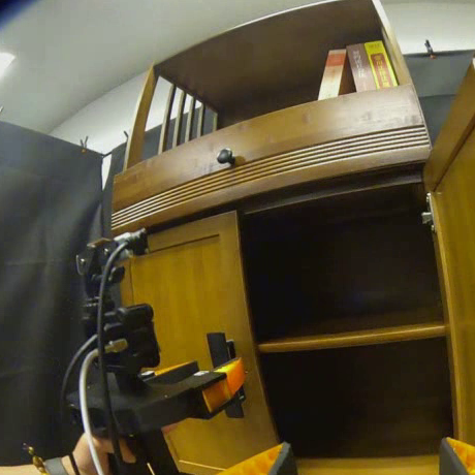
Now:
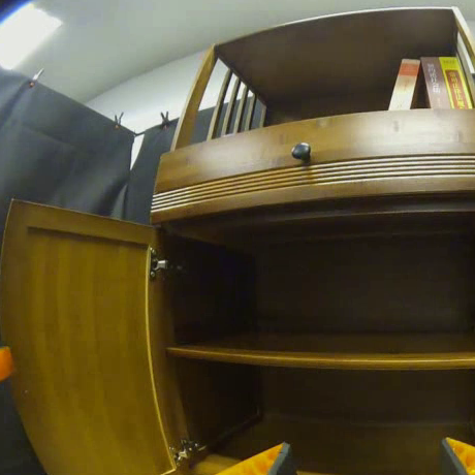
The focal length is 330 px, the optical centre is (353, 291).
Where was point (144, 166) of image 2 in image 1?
[110, 186]
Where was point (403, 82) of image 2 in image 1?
[330, 72]
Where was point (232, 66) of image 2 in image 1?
[175, 81]
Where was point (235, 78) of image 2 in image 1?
[181, 92]
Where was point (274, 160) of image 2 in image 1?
[210, 165]
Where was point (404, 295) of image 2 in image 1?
[365, 278]
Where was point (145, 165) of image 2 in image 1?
[116, 183]
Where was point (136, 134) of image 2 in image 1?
[104, 155]
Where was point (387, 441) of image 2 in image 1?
[368, 422]
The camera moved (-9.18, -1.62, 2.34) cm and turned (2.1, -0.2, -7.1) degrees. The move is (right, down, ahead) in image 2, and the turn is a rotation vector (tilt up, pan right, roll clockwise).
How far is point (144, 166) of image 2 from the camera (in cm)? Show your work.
In image 1: (110, 186)
Lens distortion: too large to triangulate
Estimated depth ≈ 125.6 cm
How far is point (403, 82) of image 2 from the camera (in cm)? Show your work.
In image 1: (330, 72)
Lens distortion: too large to triangulate
Estimated depth ≈ 60.0 cm
